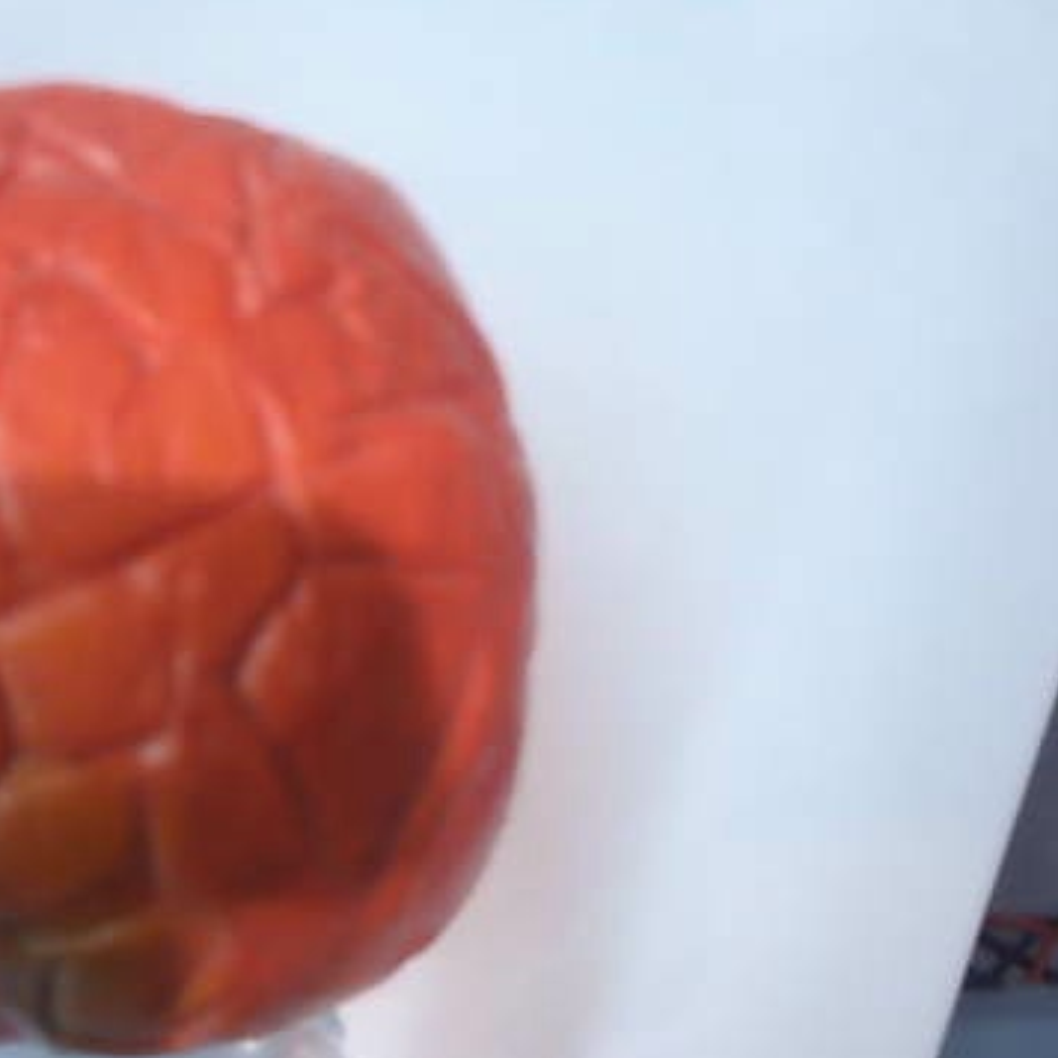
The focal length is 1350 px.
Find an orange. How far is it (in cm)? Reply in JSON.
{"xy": [49, 548], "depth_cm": 7.3}
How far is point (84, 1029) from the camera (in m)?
0.083
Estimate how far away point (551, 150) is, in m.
0.167
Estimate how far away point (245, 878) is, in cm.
8.0
